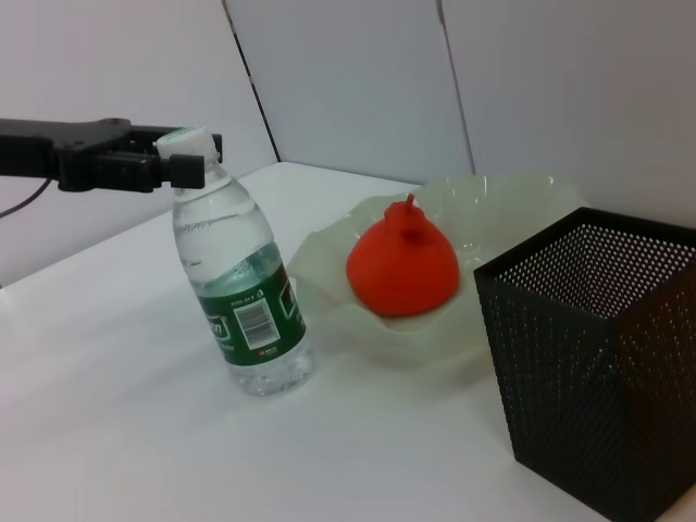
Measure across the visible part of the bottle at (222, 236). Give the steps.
True span ≈ 18.0 cm
Edges: (183, 128), (278, 391)
Span in the image = √((278 − 183)² + (391 − 128)²) = 280 px
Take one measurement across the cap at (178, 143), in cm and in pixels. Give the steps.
True span ≈ 3.3 cm
Edges: (156, 143), (214, 143)
Span in the image = 214 − 156 = 58 px
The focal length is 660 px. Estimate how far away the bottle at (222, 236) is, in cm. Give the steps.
Distance = focal length × true span ÷ span in the image = 660 × 18.0 ÷ 280 = 42.4 cm
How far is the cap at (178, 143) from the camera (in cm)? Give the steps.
Distance = focal length × true span ÷ span in the image = 660 × 3.3 ÷ 58 = 37.6 cm
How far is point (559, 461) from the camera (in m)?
0.301
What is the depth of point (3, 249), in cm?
81.2
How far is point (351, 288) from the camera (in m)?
0.493
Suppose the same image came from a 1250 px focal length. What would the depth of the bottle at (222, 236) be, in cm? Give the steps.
Distance = focal length × true span ÷ span in the image = 1250 × 18.0 ÷ 280 = 80.4 cm
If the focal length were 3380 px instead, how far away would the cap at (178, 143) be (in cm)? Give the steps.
Distance = focal length × true span ÷ span in the image = 3380 × 3.3 ÷ 58 = 192.3 cm
